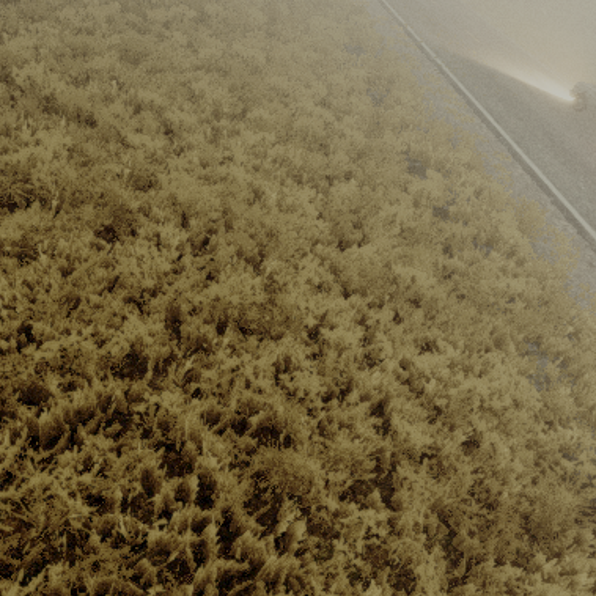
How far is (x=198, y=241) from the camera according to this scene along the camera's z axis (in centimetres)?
678

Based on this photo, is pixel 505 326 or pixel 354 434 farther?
pixel 505 326

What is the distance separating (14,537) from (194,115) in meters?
6.96

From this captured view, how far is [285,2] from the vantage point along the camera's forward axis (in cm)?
1536

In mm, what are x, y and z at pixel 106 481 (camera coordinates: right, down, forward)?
(-1493, 1406, 4435)

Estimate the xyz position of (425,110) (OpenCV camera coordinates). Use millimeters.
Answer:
(3431, -5042, 12655)

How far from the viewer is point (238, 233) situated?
6.62 m

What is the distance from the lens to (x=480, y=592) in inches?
180

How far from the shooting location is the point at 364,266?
7.02 m

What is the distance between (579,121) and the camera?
15.3m

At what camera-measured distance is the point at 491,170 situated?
11.2m

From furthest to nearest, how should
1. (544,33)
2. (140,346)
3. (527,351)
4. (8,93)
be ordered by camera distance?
(544,33) → (8,93) → (527,351) → (140,346)

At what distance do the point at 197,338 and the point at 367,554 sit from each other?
8.82 ft

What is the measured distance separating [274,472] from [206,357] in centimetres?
158

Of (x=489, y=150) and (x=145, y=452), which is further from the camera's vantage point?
(x=489, y=150)

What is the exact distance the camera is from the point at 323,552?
484cm

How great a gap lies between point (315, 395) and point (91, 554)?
2373 mm

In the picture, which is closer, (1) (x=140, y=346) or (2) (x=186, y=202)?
(1) (x=140, y=346)

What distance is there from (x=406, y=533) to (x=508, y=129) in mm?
11571

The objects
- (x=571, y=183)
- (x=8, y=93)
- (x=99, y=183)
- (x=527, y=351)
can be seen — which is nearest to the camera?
(x=99, y=183)

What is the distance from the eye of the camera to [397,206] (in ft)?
25.9

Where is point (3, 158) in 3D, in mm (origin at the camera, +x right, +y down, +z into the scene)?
(-3651, -1797, 6450)

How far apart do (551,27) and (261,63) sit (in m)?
27.6
